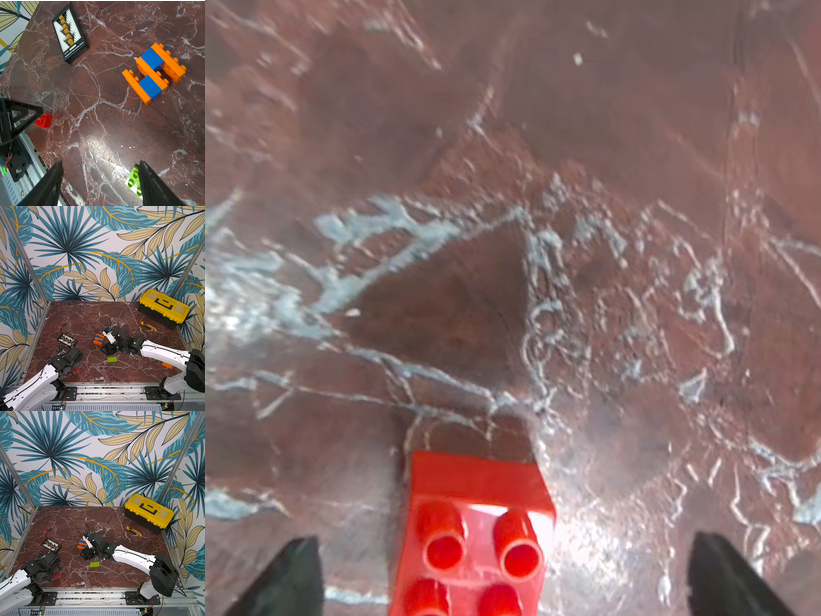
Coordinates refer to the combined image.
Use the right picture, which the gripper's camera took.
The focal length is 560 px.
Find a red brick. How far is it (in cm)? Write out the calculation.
Position in the image: (470, 557)
Opposite edges: (402, 545), (547, 567)
Size in pixels = √((547 - 402)² + (567 - 545)²) = 147 px
Physical size ≈ 3.0 cm
Distance from the camera = focal length × physical size / size in pixels = 560 × 3.0 / 147 = 11.4 cm
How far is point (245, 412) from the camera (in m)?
0.124
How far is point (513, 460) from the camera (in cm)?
13.7
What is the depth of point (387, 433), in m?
0.131
